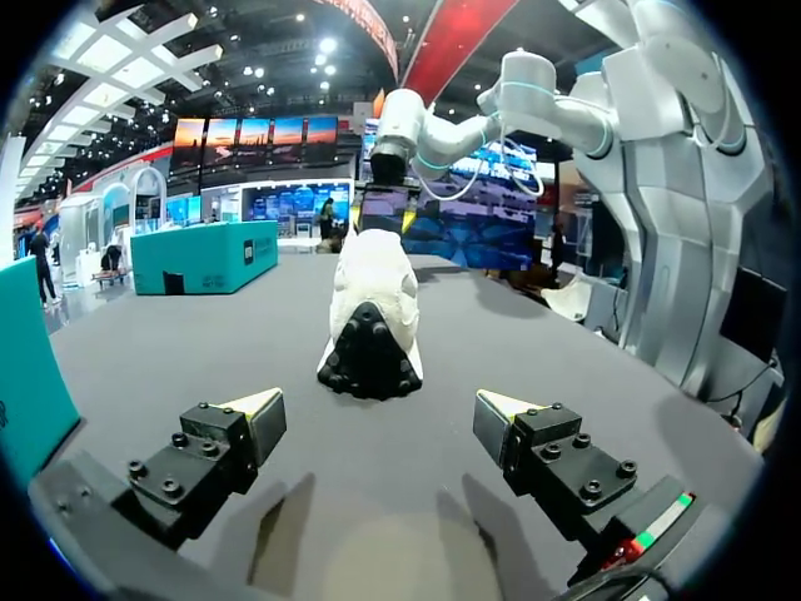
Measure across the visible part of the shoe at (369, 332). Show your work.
Actual size ~ 13.4 cm
Edges: (369, 231), (369, 397)
Size in pixels = 397 - 231 = 166 px
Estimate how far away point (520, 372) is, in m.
0.238
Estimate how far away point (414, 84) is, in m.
4.280
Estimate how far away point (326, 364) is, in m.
0.214
